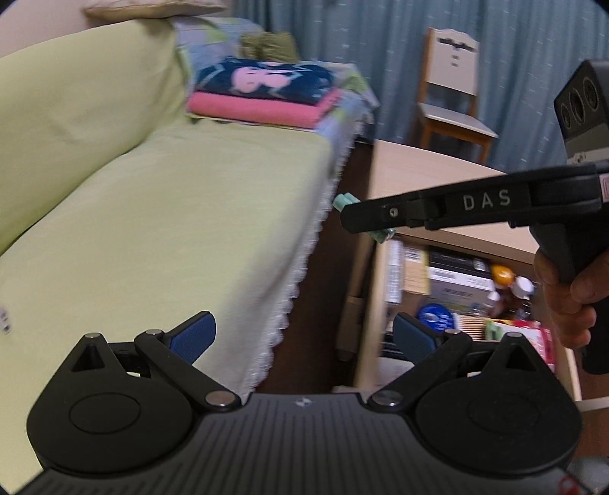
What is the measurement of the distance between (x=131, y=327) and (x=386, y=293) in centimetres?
35.9

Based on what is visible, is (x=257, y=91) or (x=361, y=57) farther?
(x=361, y=57)

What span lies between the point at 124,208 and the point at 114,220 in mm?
40

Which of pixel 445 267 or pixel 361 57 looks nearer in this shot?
pixel 445 267

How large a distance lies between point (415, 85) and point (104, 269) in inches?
70.00

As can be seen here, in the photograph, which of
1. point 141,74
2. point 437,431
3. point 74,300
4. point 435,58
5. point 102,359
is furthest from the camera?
point 435,58

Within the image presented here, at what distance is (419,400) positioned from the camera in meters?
0.061

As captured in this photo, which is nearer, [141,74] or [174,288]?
[174,288]

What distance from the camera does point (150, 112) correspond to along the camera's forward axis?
2.488ft

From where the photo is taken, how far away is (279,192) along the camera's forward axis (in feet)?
1.941

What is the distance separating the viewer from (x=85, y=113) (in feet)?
1.712

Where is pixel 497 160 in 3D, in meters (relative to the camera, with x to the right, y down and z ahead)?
(1.276, -0.610, 1.606)

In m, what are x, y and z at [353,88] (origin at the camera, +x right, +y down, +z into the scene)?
(0.227, -0.890, 1.402)

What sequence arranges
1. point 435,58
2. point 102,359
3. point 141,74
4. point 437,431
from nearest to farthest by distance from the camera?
point 437,431, point 102,359, point 141,74, point 435,58

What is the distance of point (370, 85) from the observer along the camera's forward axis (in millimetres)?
1523

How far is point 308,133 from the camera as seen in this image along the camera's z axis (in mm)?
858

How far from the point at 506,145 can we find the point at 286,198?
5.782 feet

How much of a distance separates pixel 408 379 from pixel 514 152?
2.118 metres

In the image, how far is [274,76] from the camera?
2.764 feet

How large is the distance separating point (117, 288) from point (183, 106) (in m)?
0.802

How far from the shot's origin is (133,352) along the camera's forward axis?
8.1 cm

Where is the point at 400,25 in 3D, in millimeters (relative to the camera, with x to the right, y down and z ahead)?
(528, -1343, 1269)

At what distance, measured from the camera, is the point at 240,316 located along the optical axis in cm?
42.6
